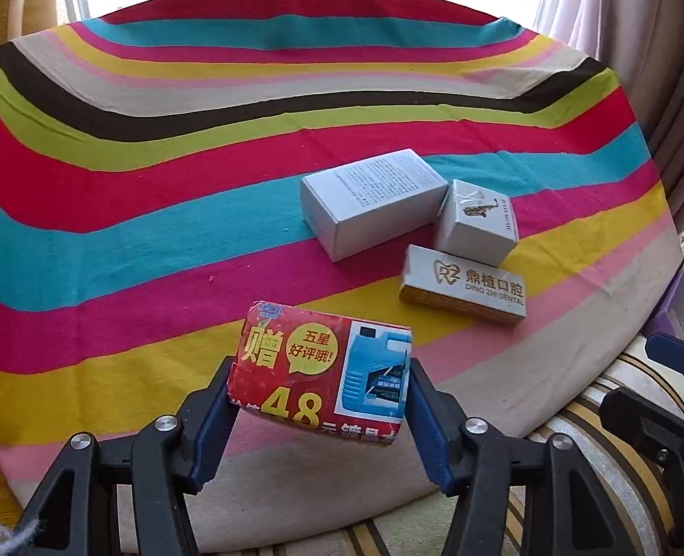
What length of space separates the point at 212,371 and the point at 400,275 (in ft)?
0.388

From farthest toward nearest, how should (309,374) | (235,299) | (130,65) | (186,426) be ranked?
1. (130,65)
2. (235,299)
3. (309,374)
4. (186,426)

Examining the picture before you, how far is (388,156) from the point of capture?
0.631ft

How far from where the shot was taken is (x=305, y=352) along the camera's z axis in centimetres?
10.1

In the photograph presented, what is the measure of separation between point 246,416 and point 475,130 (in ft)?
1.178

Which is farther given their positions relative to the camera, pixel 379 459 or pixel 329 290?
pixel 329 290

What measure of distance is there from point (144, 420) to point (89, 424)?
37 mm

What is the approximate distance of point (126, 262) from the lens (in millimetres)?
170

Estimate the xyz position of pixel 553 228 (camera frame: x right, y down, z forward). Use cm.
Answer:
(19.1, -4.4, 23.3)

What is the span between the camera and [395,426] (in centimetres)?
9.0

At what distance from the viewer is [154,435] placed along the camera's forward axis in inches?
2.55

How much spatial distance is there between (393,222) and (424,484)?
145mm

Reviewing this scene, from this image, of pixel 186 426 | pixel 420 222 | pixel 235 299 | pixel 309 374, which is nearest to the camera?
pixel 186 426

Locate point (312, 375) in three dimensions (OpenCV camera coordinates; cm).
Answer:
(-0.9, 3.1, 9.7)

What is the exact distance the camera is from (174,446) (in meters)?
0.066

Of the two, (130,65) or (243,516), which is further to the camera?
(130,65)

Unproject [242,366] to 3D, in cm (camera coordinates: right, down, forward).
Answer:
(-3.2, 2.9, 9.6)

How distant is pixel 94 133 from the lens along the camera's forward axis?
0.204m

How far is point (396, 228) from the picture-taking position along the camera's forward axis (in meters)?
0.192

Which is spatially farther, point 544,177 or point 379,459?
point 544,177

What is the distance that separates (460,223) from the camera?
160 mm

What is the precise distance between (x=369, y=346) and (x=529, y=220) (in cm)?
21.2
